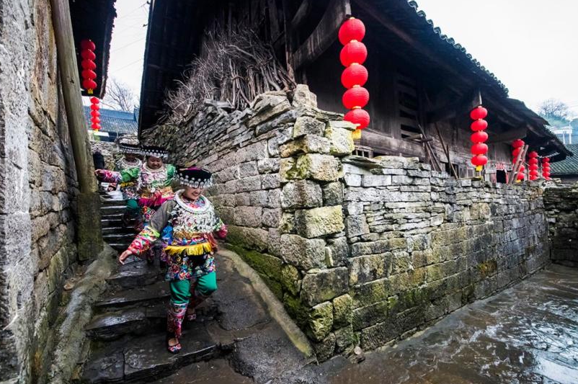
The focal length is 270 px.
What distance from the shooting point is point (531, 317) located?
14.9 ft

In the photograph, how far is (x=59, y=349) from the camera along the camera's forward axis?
2.41 metres

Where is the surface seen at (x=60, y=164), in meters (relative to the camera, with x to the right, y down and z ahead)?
(-2.75, -0.32, 3.37)

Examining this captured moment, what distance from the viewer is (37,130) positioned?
2484 mm

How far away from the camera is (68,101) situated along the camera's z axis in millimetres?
3788

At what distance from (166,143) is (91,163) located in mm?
4653

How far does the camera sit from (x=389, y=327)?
3640mm

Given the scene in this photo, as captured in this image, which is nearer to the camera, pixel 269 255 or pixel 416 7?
pixel 269 255

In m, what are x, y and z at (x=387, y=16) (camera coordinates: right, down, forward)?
(1.62, -2.87, 4.58)

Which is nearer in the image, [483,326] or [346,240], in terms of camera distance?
[346,240]

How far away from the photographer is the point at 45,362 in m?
2.17

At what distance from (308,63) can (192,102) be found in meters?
3.58

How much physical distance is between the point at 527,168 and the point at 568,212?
6.69 metres

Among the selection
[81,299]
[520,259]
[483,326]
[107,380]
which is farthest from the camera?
[520,259]

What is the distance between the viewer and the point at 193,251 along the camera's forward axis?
2.80 m

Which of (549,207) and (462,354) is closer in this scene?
(462,354)

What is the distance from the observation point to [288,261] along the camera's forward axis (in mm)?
3248

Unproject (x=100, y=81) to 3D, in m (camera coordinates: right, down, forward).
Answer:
(-5.91, -3.47, 8.84)

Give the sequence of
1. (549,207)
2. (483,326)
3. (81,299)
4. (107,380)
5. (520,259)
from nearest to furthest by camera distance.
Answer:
(107,380) → (81,299) → (483,326) → (520,259) → (549,207)

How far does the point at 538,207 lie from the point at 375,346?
303 inches

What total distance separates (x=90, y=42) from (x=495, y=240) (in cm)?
1054

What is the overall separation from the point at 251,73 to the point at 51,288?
4607 mm

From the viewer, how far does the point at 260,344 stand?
2.96m
